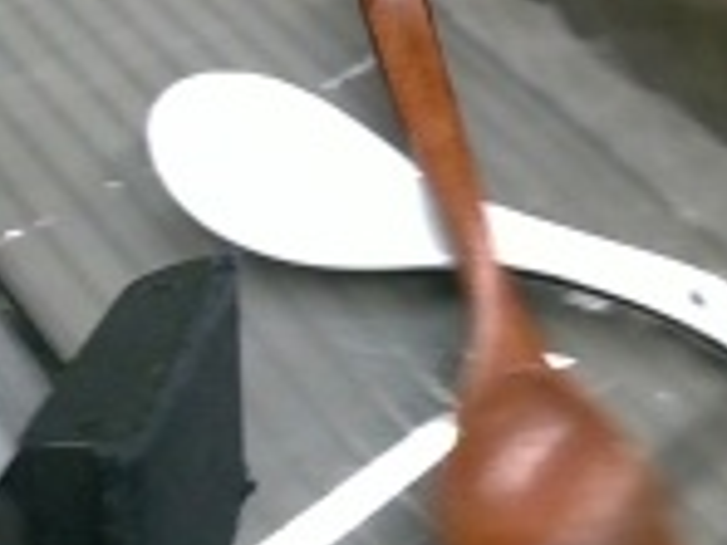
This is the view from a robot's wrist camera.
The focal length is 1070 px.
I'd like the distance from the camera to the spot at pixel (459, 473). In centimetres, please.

17.9 cm

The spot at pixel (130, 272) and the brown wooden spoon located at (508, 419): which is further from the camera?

The spot at pixel (130, 272)

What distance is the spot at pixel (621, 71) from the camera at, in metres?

0.260 m

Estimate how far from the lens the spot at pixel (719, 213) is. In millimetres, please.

246 mm

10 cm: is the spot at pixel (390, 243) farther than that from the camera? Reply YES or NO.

YES

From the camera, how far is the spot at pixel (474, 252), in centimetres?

21.7 cm

